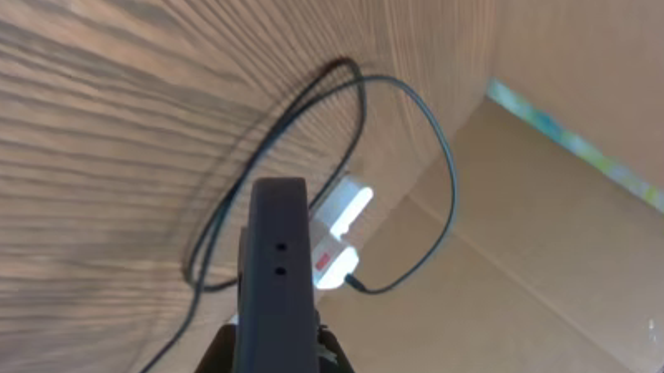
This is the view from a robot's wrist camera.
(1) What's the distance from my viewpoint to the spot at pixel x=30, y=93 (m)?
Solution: 0.167 meters
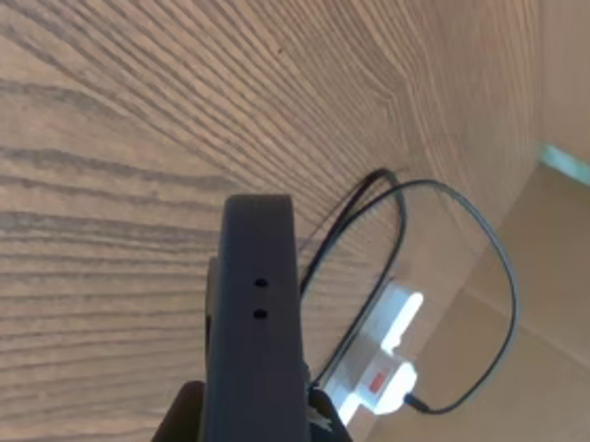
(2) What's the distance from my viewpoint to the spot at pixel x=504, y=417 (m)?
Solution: 0.935 meters
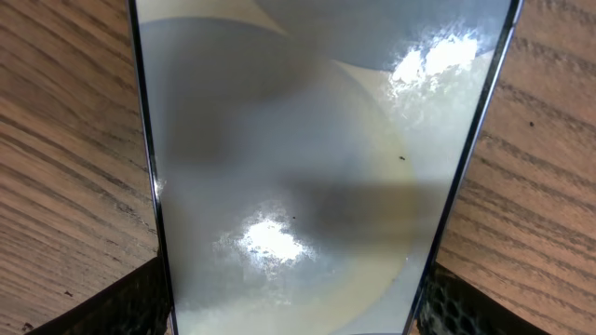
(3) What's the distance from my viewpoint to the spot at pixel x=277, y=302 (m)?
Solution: 0.090 meters
